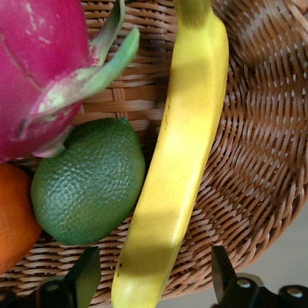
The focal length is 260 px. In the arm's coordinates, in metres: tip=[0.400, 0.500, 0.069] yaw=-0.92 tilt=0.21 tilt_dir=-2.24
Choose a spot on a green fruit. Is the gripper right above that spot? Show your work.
Green fruit: pixel (90, 180)
Going straight down, the gripper lands at: (155, 256)
Gap right in the picture: about -0.036 m
Gap up in the picture: about 0.052 m
Picture right, in the arm's axes = (cos(yaw), sin(yaw)) = (cos(-0.92), sin(-0.92)) = (0.606, -0.796)
Picture up, in the arm's axes = (-sin(yaw), cos(yaw)) = (0.796, 0.606)
Move = gap right * picture right + gap up * picture up = -0.036 * (0.606, -0.796) + 0.052 * (0.796, 0.606) = (0.020, 0.060) m
Goal = tip + move = (0.400, 0.500) + (0.020, 0.060) = (0.420, 0.560) m
Distance to move = sqrt(0.020^2 + 0.060^2) = 0.063 m
Lined up (within 0.02 m)? 0.063 >= 0.02, so no
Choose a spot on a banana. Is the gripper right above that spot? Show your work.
Banana: pixel (174, 160)
Going straight down, the gripper lands at: (155, 256)
Gap right in the picture: about 0.013 m
Gap up in the picture: about 0.059 m
Picture right, in the arm's axes = (cos(yaw), sin(yaw)) = (cos(-0.92), sin(-0.92)) = (0.606, -0.796)
Picture up, in the arm's axes = (-sin(yaw), cos(yaw)) = (0.796, 0.606)
Move = gap right * picture right + gap up * picture up = 0.013 * (0.606, -0.796) + 0.059 * (0.796, 0.606) = (0.055, 0.025) m
Goal = tip + move = (0.400, 0.500) + (0.055, 0.025) = (0.455, 0.525) m
Distance to move = sqrt(0.055^2 + 0.025^2) = 0.060 m
Lined up (within 0.02 m)? 0.060 >= 0.02, so no
